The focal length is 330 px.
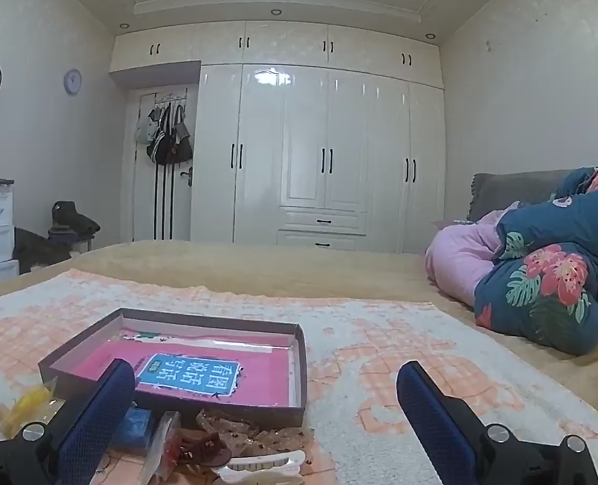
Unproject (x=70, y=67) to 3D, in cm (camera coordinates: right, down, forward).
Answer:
(-182.2, -153.6, 190.6)

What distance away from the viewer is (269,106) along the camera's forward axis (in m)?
2.714

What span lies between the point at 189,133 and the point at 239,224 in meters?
1.189

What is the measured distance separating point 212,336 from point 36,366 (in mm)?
275

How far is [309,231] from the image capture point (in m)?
2.833

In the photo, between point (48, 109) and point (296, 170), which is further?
point (296, 170)

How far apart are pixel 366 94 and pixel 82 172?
2665 millimetres

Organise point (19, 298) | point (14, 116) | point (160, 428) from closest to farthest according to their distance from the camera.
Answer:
point (160, 428) → point (19, 298) → point (14, 116)

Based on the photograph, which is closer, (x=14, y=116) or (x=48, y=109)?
(x=14, y=116)

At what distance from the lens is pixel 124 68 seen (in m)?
2.550

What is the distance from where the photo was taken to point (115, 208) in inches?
120.74

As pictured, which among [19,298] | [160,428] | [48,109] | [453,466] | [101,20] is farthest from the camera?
[101,20]

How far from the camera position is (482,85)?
6.897 feet

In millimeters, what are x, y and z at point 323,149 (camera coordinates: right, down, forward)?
(227, -820, 2777)

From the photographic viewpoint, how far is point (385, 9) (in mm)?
2380

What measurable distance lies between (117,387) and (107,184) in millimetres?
3422

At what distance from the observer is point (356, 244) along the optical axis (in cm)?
286.0

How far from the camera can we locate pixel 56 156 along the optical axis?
1.979 metres

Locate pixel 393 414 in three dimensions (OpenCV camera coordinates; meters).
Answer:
(0.107, 0.182, 0.305)

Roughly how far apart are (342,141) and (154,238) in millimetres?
2167

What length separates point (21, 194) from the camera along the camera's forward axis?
1.612 meters

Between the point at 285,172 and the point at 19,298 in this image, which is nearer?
the point at 19,298

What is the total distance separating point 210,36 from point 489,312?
3164 mm
